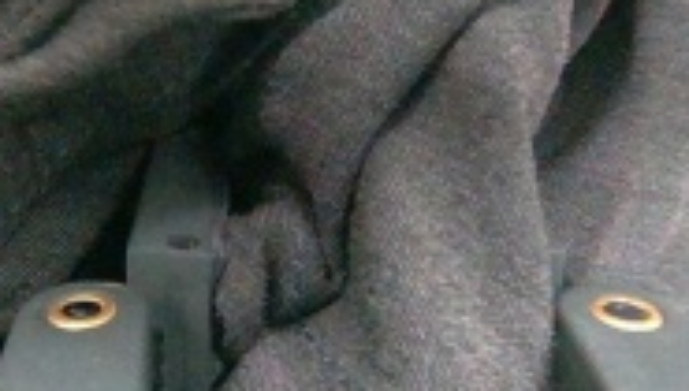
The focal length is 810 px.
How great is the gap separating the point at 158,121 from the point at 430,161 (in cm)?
3.0

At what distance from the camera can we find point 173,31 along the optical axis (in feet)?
0.268

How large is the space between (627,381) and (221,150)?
4.8cm

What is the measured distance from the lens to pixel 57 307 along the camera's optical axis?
0.070 metres

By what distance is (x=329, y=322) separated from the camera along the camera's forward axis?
79mm

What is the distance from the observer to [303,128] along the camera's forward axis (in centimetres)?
8.4

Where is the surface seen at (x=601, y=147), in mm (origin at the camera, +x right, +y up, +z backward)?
(30, 6, -99)

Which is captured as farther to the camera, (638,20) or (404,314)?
(638,20)

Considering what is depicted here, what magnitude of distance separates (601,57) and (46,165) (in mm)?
69

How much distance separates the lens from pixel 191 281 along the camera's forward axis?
0.077 meters

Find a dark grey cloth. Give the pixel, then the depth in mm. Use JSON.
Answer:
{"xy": [404, 117], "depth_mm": 85}

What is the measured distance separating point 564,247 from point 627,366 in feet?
0.090

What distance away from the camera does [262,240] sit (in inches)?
3.30

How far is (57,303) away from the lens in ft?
0.233

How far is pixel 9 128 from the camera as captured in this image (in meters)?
0.081

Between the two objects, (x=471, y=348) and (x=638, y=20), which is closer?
(x=471, y=348)

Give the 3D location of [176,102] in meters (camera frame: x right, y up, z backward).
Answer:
(-0.019, 0.010, -0.088)
